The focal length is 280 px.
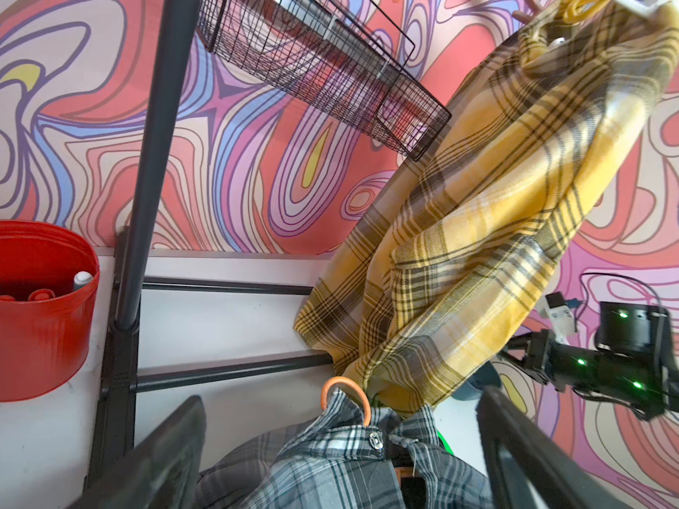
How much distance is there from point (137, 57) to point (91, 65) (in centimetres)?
5.3

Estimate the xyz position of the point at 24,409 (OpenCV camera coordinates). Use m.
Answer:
(-0.337, 0.155, 0.294)

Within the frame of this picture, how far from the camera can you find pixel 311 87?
1.689ft

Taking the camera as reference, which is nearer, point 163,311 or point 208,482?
point 208,482

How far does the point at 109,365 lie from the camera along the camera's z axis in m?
0.339

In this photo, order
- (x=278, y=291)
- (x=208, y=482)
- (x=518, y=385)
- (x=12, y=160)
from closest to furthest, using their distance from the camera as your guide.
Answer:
(x=208, y=482) < (x=12, y=160) < (x=278, y=291) < (x=518, y=385)

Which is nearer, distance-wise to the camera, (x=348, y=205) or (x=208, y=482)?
(x=208, y=482)

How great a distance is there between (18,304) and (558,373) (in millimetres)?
668

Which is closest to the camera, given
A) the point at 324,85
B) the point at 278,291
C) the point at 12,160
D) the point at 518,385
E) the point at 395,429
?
the point at 395,429

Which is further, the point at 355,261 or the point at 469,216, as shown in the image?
the point at 355,261

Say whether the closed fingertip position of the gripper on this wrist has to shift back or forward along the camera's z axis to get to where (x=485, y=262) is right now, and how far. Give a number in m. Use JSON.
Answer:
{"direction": "forward", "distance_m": 0.190}

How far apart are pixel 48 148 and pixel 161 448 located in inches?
19.70

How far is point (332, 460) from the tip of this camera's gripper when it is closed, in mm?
181

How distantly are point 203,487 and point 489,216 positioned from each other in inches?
13.60

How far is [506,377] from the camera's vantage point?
76.4 cm

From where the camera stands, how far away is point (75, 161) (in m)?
0.399

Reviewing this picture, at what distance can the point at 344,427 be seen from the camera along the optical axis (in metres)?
0.256

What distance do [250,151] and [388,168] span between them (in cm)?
38.6

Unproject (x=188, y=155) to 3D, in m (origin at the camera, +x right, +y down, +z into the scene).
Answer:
(-0.262, -0.161, 0.481)

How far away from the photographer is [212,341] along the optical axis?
0.463 metres

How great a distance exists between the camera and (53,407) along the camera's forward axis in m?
0.307

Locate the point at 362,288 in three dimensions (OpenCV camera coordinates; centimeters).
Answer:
(4.8, 6.8, 61.1)

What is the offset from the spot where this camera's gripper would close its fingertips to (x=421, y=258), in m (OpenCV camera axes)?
(0.091, -0.045, 0.212)

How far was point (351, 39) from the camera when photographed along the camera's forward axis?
44.6cm

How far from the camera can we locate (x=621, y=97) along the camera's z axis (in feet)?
0.751

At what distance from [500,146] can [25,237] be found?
0.510 metres

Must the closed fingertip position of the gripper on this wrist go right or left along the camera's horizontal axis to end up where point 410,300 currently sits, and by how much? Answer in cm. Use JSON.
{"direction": "right", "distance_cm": 8.4}
